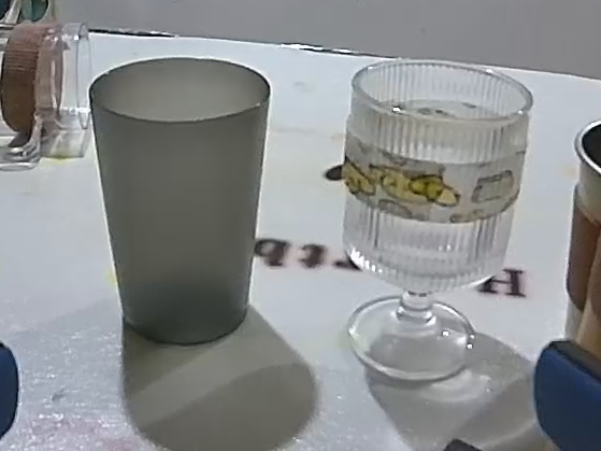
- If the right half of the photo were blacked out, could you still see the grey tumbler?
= yes
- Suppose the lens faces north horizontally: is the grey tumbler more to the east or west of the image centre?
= west
